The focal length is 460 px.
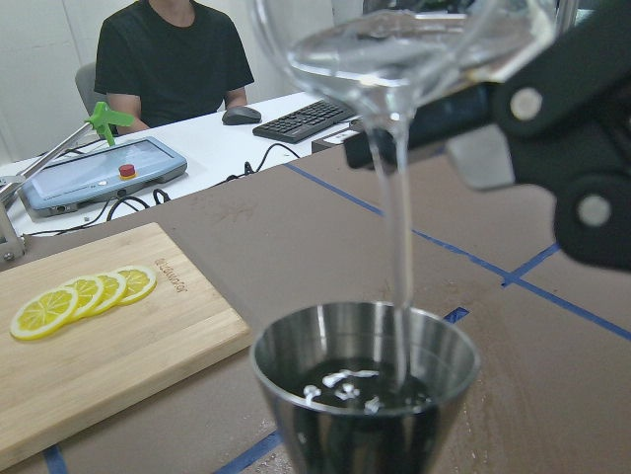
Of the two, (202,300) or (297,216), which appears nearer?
(202,300)

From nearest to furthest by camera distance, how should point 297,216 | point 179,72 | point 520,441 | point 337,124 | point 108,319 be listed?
point 520,441 → point 108,319 → point 297,216 → point 337,124 → point 179,72

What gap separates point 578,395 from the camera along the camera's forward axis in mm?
323

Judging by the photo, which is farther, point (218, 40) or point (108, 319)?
point (218, 40)

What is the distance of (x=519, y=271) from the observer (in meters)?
0.452

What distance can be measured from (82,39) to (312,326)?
247.5cm

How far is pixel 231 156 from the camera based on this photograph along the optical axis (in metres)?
1.044

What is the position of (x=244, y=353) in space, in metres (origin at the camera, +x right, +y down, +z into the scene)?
(-0.059, 0.093, 0.376)

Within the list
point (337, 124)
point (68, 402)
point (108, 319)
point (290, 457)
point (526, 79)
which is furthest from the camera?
point (337, 124)

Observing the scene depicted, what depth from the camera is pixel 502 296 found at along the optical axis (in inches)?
16.53

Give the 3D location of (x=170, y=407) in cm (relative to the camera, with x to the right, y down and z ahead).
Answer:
(-10.6, 12.2, 33.4)

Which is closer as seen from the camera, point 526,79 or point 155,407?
point 526,79

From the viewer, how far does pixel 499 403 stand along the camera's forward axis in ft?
1.055

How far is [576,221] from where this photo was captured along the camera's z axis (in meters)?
0.081

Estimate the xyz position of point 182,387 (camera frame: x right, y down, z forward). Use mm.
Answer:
(-101, 113, 349)

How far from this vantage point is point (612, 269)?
81mm

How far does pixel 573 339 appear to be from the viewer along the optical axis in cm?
36.9

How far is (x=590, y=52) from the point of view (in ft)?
0.240

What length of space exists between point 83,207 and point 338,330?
33.08 inches

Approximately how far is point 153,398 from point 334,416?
0.297m

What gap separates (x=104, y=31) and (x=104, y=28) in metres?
0.010

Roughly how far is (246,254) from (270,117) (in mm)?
861
